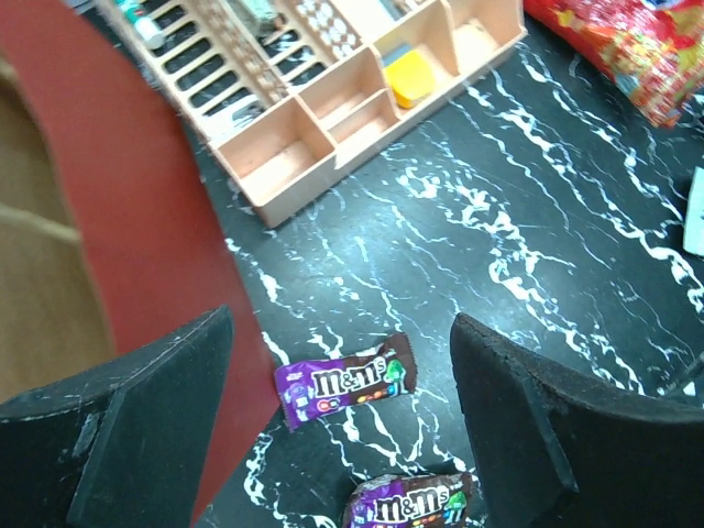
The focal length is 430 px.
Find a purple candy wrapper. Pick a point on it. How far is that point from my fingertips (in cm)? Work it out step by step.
Where the fingertips would meet: pixel (338, 322), depth ≈ 14.9 cm
Purple candy wrapper: pixel (389, 501), depth ≈ 39.0 cm
Forward = object depth − fingertip depth = 39.0 − 14.9 = 24.1 cm
Right of the fingertips ≈ 4.4 cm
Down from the fingertips ≈ 19.4 cm
Distance = √(forward² + right² + down²) = √(24.1² + 4.4² + 19.4²) = 31.2 cm
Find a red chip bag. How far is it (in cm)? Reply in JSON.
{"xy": [646, 43], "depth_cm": 42.9}
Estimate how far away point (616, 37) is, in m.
0.432
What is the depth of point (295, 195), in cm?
38.9
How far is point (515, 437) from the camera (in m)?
0.092
